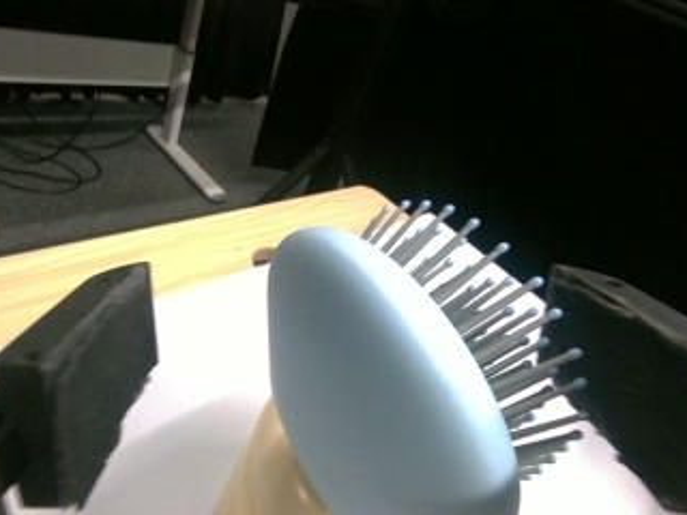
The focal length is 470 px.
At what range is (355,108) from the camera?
4.848 ft

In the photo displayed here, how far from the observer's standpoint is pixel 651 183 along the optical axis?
1.077m

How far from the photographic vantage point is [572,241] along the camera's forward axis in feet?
3.943

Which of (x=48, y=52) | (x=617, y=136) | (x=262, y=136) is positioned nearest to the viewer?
(x=617, y=136)

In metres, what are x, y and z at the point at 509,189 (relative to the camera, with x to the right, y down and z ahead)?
(0.448, -0.183, 1.297)

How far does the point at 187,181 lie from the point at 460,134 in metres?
0.940

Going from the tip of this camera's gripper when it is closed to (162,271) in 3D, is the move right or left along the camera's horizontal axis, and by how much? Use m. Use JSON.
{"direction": "left", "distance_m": 0.152}

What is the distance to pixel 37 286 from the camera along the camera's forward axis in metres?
0.318

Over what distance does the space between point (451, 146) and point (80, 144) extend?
1252 millimetres

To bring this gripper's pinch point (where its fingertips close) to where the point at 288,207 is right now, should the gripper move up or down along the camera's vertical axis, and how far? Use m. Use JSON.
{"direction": "up", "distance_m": 0.065}

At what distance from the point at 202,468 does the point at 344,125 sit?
4.539ft

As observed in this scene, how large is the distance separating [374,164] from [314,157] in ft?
0.686

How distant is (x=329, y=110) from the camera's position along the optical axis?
1.561 m

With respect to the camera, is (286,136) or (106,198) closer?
(106,198)

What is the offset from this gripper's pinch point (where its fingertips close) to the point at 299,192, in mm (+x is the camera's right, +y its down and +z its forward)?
(-164, -249, 1596)

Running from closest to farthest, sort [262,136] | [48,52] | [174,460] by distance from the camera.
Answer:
[174,460]
[48,52]
[262,136]

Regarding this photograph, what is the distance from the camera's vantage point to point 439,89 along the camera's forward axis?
139.8cm

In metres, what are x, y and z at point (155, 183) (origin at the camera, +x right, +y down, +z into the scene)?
(-0.650, -0.257, 1.565)

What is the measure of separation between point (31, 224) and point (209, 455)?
1252 mm

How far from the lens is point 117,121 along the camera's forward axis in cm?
177.2

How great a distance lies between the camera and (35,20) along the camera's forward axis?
128.8 centimetres

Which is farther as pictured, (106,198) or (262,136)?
(262,136)

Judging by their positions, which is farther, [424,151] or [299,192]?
[299,192]

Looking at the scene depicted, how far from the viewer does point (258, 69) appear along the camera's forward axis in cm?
225.9

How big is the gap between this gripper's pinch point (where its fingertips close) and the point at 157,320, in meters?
0.240

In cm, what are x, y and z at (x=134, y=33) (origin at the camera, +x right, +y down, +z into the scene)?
(-69.1, -74.3, 148.3)

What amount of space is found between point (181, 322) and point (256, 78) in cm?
222.0
